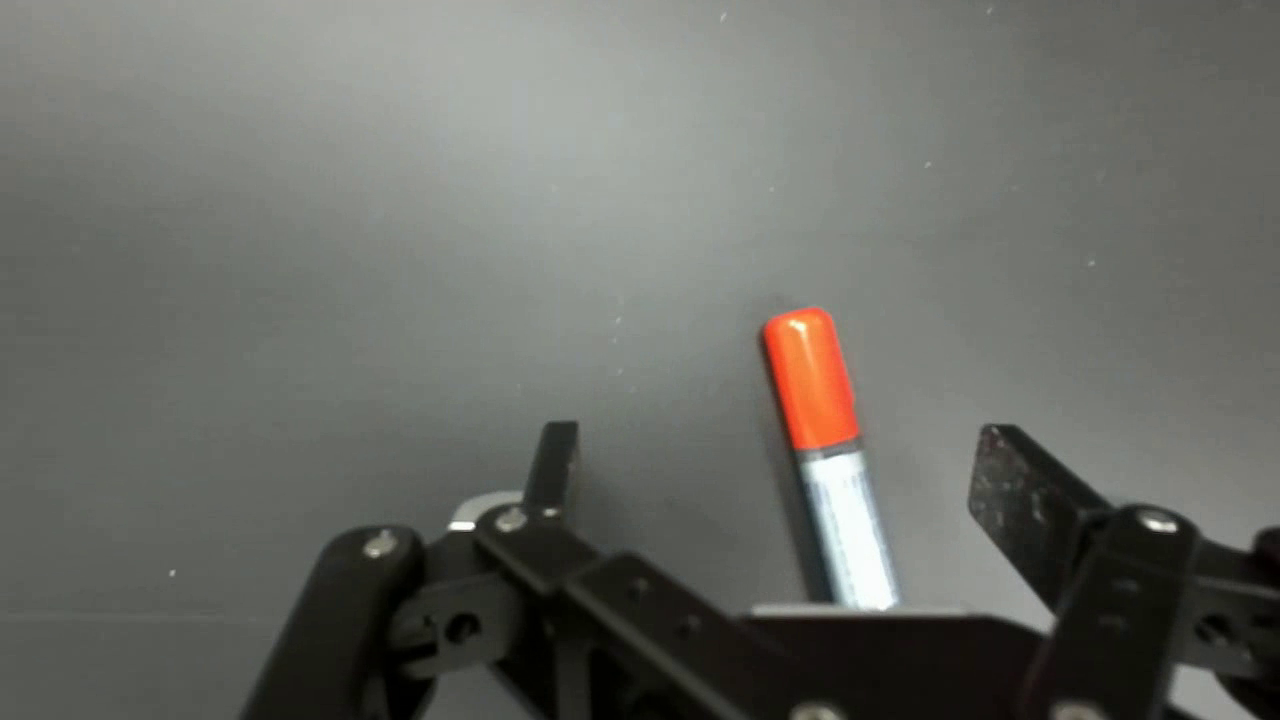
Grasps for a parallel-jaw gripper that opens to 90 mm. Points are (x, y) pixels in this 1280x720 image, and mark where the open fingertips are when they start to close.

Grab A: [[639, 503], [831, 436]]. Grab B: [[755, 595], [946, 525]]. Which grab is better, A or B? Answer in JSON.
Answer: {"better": "B", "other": "finger_hits_object"}

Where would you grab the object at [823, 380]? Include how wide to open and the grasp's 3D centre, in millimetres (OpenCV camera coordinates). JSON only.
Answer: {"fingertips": [[755, 471], [895, 437]], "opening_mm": 41, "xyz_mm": [51, 25, 206]}

